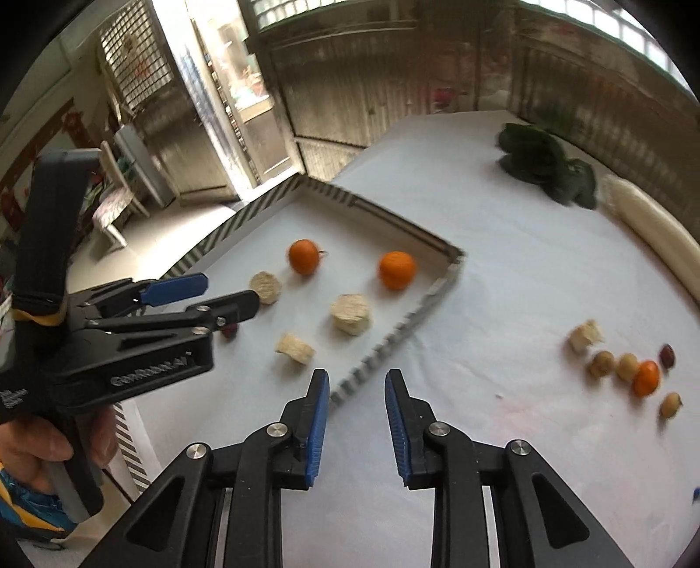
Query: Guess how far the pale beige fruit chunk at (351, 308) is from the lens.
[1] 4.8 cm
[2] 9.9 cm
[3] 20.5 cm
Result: 3
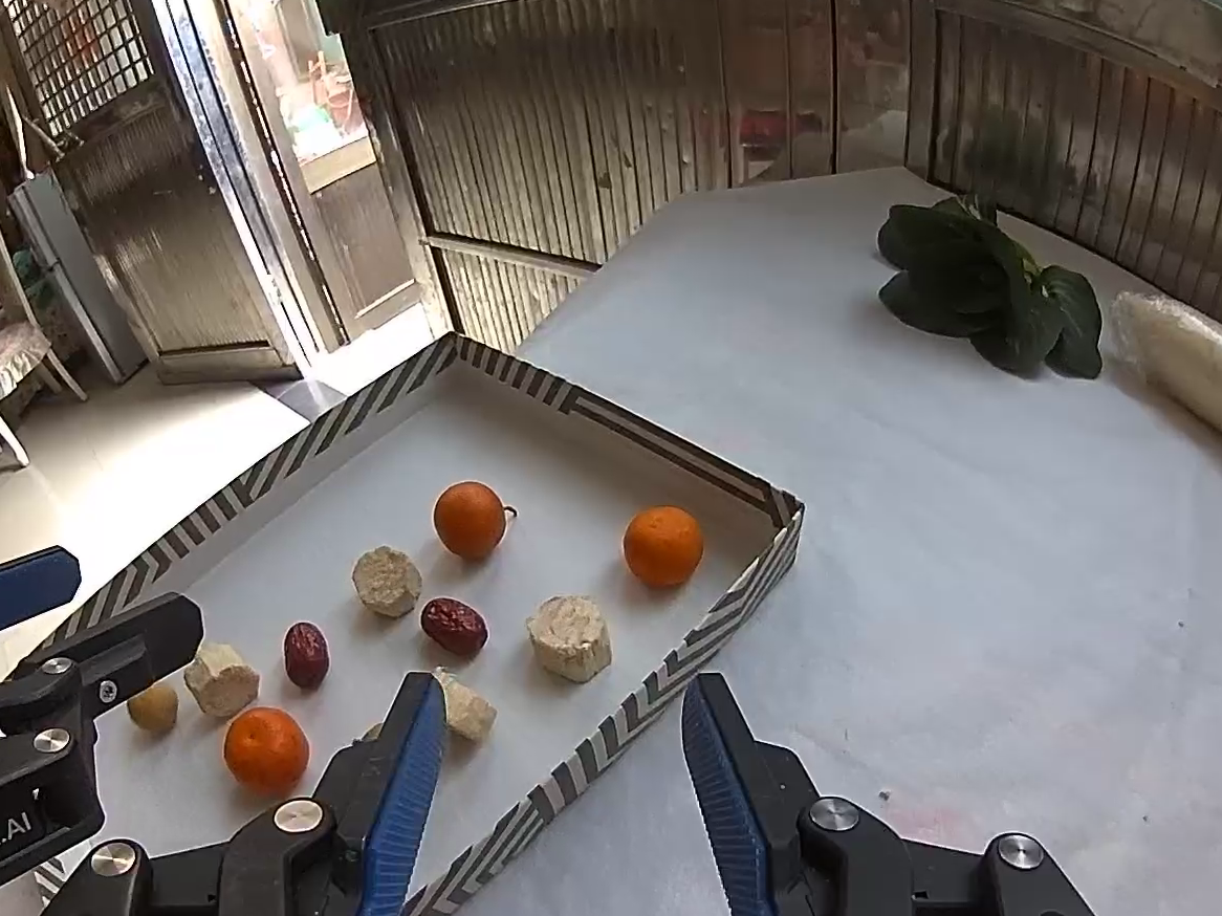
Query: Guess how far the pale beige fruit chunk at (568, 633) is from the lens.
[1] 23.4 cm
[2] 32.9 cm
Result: 1
